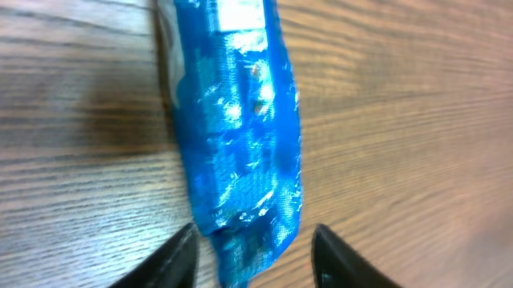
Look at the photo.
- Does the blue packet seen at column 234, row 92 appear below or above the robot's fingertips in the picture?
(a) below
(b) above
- b
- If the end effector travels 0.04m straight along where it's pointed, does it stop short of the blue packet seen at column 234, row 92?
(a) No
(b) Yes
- a
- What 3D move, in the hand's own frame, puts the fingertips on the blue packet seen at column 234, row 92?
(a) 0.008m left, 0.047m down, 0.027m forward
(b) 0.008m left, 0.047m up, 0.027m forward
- b
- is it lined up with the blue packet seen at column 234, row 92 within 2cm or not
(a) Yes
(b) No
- b
